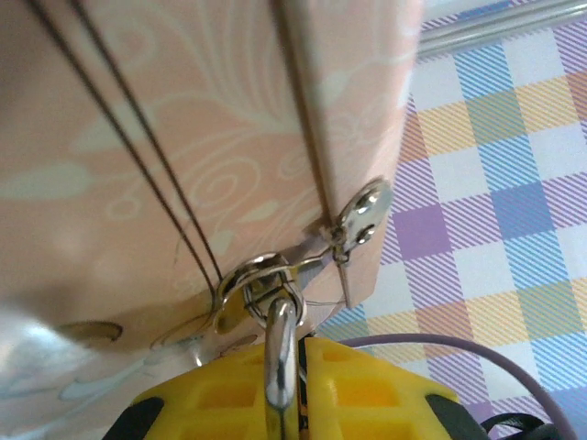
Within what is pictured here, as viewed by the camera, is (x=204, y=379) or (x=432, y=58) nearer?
(x=204, y=379)

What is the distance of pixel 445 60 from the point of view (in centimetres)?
66.5

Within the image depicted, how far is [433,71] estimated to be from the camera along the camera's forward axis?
0.667 m

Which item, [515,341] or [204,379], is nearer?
[204,379]

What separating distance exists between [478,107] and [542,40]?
6.45 inches

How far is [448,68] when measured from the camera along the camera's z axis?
664mm

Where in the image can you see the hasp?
[360, 214]

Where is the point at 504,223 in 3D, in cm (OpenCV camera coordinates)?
(38.3, 0.4, 63.2)

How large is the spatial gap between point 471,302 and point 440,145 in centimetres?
28.8

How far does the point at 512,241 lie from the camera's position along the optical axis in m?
0.628

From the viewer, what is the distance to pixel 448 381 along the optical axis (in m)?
0.625

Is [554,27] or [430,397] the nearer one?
[430,397]

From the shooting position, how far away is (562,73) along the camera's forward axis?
2.089 ft

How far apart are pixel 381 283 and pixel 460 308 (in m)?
0.144

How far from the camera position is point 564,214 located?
2.031 feet

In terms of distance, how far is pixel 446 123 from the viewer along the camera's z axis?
65.9 cm

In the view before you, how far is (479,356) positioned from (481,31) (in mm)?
575

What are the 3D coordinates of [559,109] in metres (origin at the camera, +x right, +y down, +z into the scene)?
(0.483, -0.199, 0.633)
